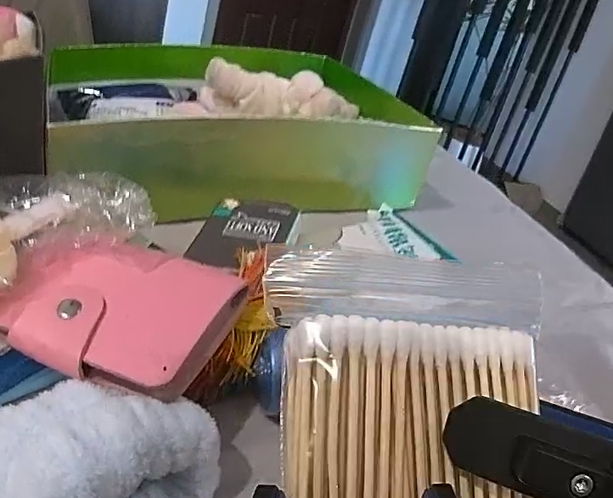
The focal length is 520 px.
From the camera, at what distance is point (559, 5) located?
2099 millimetres

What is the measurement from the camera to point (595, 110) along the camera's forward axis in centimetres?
225.4

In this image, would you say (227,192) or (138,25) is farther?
(138,25)

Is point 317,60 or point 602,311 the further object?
point 317,60

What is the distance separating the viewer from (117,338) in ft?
0.57

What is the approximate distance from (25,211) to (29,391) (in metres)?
0.07

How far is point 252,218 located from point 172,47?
0.853 ft

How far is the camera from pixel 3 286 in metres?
0.18

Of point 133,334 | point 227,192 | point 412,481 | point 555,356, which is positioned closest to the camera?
point 412,481

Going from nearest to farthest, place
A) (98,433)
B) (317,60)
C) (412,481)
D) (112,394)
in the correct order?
(412,481) < (98,433) < (112,394) < (317,60)

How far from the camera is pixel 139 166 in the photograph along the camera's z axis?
0.29 meters

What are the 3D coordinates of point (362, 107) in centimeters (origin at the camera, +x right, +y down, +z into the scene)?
(4.8, -13.2, 47.0)

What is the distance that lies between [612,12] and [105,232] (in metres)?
2.72

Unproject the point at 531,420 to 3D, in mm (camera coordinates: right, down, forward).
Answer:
(52, 38, 108)

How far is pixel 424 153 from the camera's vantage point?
382 millimetres

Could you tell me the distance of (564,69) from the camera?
234.6 cm

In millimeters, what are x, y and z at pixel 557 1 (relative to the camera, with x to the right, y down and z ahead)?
(1115, -1242, 2079)

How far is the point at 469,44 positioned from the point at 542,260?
80.26 inches

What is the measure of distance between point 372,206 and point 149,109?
0.18 metres

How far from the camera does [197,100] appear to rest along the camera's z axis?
44.8cm

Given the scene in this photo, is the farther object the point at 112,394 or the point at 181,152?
the point at 181,152

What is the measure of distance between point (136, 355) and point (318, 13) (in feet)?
11.02

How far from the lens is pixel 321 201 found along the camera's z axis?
0.37 metres
